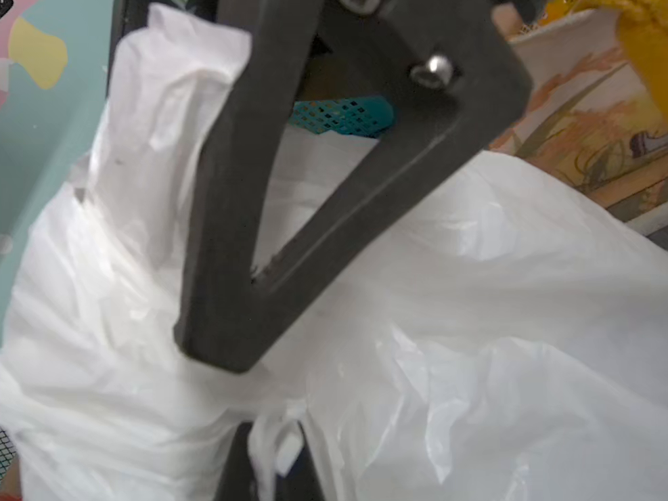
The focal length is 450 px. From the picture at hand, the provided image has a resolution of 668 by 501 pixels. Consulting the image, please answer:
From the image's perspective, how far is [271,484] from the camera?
80mm

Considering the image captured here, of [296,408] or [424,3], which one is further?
[296,408]

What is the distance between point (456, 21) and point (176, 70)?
1.85 inches

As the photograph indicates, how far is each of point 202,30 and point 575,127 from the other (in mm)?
218

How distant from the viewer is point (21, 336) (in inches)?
3.05

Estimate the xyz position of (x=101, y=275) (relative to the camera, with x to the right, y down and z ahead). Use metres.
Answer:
(-0.041, 0.004, 0.077)

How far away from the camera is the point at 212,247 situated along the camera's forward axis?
7.2cm

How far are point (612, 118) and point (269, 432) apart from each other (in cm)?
21.9

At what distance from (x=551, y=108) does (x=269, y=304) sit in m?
0.190

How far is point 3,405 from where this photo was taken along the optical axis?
77 millimetres

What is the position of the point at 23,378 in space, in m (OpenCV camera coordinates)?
(-0.056, 0.021, 0.077)

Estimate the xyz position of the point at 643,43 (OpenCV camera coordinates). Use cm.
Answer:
(9.5, -6.1, 15.0)

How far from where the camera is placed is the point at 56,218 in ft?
0.251

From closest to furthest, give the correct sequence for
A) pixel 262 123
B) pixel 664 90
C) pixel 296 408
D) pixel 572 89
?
1. pixel 262 123
2. pixel 296 408
3. pixel 664 90
4. pixel 572 89

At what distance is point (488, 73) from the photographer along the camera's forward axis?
84 millimetres

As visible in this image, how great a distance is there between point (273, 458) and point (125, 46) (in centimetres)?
7.0

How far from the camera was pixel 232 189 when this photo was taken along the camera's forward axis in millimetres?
70

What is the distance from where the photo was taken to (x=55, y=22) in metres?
0.500

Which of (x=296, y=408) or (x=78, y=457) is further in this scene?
(x=296, y=408)

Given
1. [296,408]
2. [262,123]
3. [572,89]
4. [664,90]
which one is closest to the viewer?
[262,123]

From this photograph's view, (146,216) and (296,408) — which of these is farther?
(296,408)

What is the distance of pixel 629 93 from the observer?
21.6 centimetres

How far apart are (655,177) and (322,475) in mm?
272
